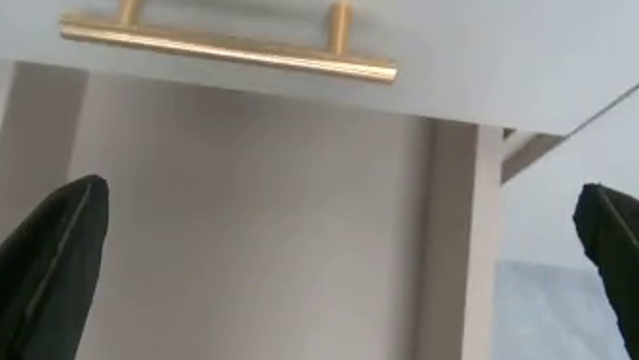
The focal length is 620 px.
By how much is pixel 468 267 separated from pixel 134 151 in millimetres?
293

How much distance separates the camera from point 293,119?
0.541 meters

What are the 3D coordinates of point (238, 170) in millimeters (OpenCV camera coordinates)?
(-69, -8, 530)

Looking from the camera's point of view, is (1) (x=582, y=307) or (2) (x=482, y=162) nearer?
(2) (x=482, y=162)

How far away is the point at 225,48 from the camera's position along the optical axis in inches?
11.19

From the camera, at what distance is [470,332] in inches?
15.47

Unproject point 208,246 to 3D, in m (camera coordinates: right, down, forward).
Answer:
(-0.093, 0.056, 0.518)

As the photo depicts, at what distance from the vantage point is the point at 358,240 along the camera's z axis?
52.5 centimetres

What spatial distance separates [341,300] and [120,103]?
0.250 metres

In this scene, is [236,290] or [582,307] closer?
[236,290]

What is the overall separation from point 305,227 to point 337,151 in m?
0.071

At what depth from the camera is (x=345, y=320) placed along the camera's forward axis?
20.18 inches

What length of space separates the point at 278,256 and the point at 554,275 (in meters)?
0.522

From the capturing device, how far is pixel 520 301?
0.873m

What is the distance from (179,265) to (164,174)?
0.078 meters

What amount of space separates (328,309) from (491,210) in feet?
0.555

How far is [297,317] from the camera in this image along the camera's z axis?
1.679 feet

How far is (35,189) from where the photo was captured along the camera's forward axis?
0.459 metres

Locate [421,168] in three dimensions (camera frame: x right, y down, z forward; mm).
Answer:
(87, -9, 538)

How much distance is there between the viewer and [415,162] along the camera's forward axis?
21.21 inches

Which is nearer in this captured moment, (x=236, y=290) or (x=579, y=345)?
(x=236, y=290)
